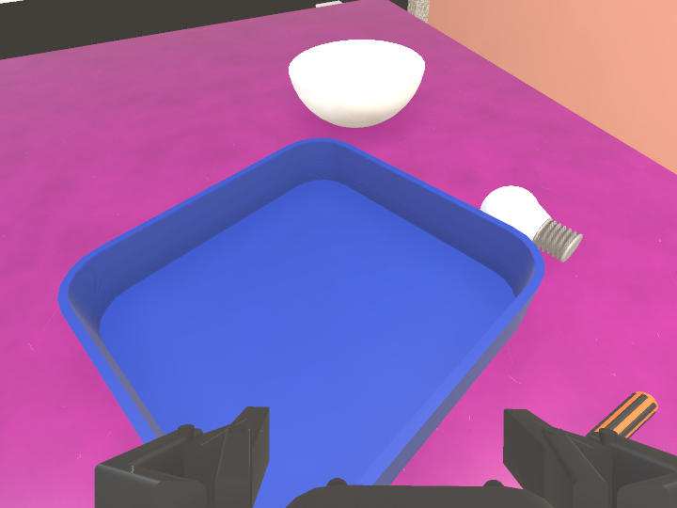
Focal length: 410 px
Query: What's nearer the camera in this picture, the bulb at (531, 220) or the bowl at (356, 77)?
Result: bulb
Query: What's nearer the camera in this picture, the tray at (305, 311) or the point at (46, 216)?
Result: tray at (305, 311)
Query: What's nearer the camera in this picture, the point at (539, 29) or the point at (661, 49)?
Result: point at (661, 49)
Query: What's nearer the camera in this picture, the point at (116, 107) or the point at (203, 339)?
Result: point at (203, 339)
Query: How far off is the point at (461, 257) from whoever took this picture (centimetres)?
Result: 33.5
